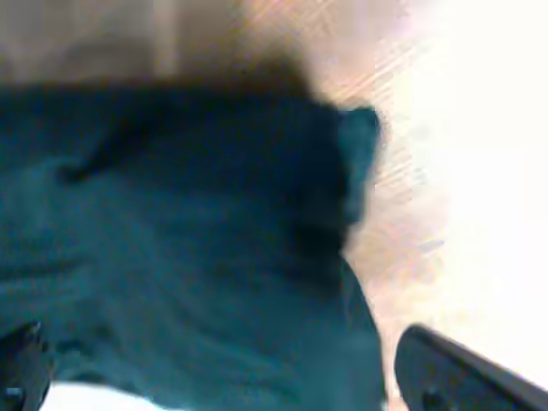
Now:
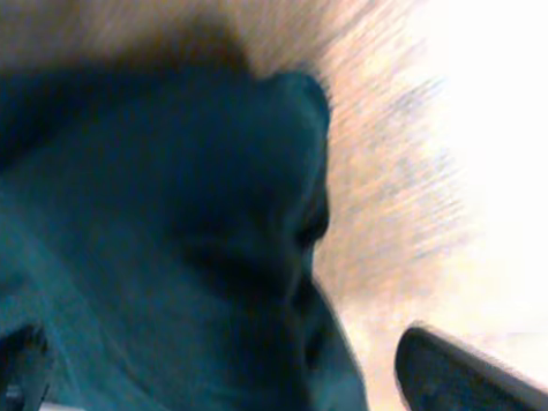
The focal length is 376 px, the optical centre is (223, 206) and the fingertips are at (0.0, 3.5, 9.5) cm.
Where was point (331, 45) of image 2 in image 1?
[378, 83]
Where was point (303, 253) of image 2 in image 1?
[343, 238]
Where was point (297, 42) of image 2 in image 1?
[352, 78]
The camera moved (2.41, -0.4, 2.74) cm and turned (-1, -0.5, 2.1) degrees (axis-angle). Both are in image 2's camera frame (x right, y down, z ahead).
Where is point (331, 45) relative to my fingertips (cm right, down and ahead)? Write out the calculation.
Match in image 1: (378, 83)
Lens distortion: small
Without the rotation = (378, 83) rotated by (1, 0.5, -2.1) degrees = (378, 70)
Parallax in x = 378 - 331 = 47 px
Pixels from centre = 378 - 223 = 155 px
Depth = (focal length * move right - pixels from centre * move ahead) / parallax = (376 * 2.41 - 155 * 2.74) / 47 = (906.16 - 424.7) / 47 = 481.46 / 47 = 10.2 cm
Right of the camera = (x - centre x) * depth / focal length = (331 - 223) * 10.2 / 376 = 2.9 cm
Down from the camera = (y - centre y) * depth / focal length = (45 - 206) * 10.2 / 376 = -4.4 cm
Offset = (right, down, depth) - fingertips = (2.9, -4.4, 10.2) - (0.0, 3.5, 9.5) = (2.9, -7.9, 0.7) cm
Would the fingertips close on that exact spot? no
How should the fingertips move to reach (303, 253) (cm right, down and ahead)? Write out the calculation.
Match in image 1: (343, 238)
Lens distortion: small
Without the rotation = (343, 238) rotated by (1, 0.5, -2.1) degrees = (347, 227)
Parallax in x = 347 - 303 = 44 px
Pixels from centre = 347 - 223 = 124 px
Depth = (focal length * move right - pixels from centre * move ahead) / parallax = (376 * 2.41 - 124 * 2.74) / 44 = (906.16 - 339.76) / 44 = 566.4 / 44 = 12.9 cm
Right of the camera = (x - centre x) * depth / focal length = (303 - 223) * 12.9 / 376 = 2.7 cm
Down from the camera = (y - centre y) * depth / focal length = (253 - 206) * 12.9 / 376 = 1.6 cm
Offset = (right, down, depth) - fingertips = (2.7, 1.6, 12.9) - (0.0, 3.5, 9.5) = (2.7, -1.9, 3.4) cm
Would the fingertips close on that exact spot? no
